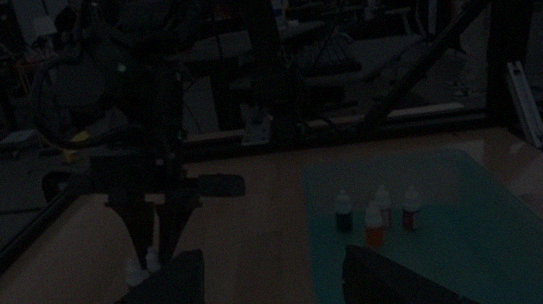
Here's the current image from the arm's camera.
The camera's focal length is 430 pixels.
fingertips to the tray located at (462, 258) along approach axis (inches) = 10.4
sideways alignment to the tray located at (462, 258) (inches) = right: 8.4
